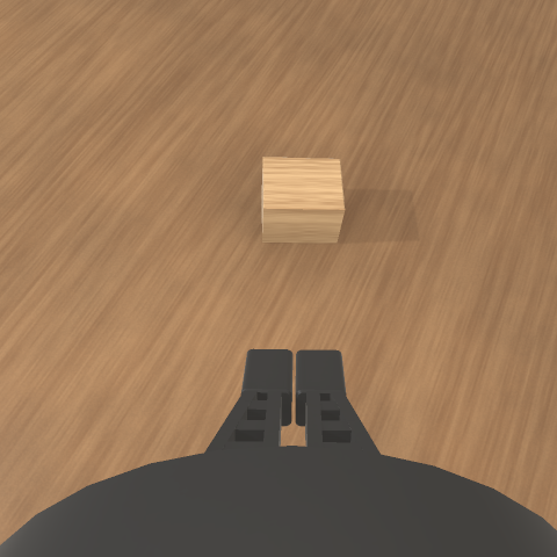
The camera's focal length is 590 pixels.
Q: How much must you move, and which ways, to put your fingers on the block? Use a full sentence.
A: The end effector reaches the block with its fingertips after moving 2 millimetres to the right, 0 millimetres up and 115 millimetres forward.
Q: Is the robot's tool lined up with the spot at column 225, row 218, allowing 20 millimetres of error?
A: No
Q: What left-right shift would put the TCP in line with the spot at column 523, row 322? Use a full sentence.
A: To line the gripper up with the spot at column 523, row 322, it needs to move 96 millimetres to the right.
Q: Given the gripper's current pointing direction, how far ahead of the fingertips is the spot at column 225, row 218? Use a full sentence.
A: Ignoring sideways offset, the spot at column 225, row 218 is ahead of the fingertips along the gripper's axis by 134 millimetres.
Q: Depth to the spot at column 523, row 322, please. Use a full sentence.
A: In camera coordinates, the spot at column 523, row 322 has a depth of 250 millimetres.
